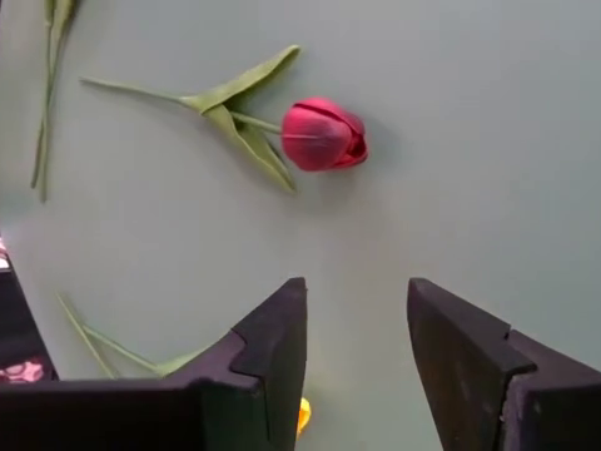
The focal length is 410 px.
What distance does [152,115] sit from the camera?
0.321m

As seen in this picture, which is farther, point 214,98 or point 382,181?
point 214,98

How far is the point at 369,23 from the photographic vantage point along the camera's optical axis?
7.67 inches

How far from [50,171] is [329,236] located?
0.380 meters

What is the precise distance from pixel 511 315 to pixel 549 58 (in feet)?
0.325

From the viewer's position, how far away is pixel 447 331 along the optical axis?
0.254ft

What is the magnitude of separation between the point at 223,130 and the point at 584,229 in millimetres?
208

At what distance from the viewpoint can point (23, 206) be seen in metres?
0.511

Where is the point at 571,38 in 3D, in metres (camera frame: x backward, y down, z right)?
(-0.140, -0.068, 0.098)

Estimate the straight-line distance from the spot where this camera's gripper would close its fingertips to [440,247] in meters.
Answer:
0.080

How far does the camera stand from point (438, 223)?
0.175 m

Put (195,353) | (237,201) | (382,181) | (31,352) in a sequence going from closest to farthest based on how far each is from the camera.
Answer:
(382,181) < (237,201) < (195,353) < (31,352)

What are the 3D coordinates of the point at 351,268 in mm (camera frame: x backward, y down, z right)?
(-205, 22, 26)

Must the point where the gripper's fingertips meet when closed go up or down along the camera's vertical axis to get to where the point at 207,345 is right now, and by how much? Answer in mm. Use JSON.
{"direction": "down", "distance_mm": 63}

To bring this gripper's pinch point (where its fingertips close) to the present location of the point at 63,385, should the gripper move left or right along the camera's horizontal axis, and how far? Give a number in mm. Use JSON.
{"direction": "left", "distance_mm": 39}

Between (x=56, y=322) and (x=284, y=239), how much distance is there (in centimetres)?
34.5

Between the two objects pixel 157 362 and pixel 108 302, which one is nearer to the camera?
pixel 157 362

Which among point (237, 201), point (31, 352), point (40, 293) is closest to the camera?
point (237, 201)

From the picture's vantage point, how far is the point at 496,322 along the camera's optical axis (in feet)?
0.251

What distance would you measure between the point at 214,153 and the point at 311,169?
0.104m

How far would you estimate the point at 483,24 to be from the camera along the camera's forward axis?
160 mm

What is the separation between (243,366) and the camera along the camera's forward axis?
0.061 m

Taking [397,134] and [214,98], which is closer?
[397,134]

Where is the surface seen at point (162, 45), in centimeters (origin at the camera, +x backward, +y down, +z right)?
(-31.1, -13.5, -10.3)

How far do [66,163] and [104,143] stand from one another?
3.23 inches

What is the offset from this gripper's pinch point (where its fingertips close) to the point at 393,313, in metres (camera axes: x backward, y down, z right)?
(-0.082, 0.023, 0.026)

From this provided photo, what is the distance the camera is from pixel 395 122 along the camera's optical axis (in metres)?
0.187
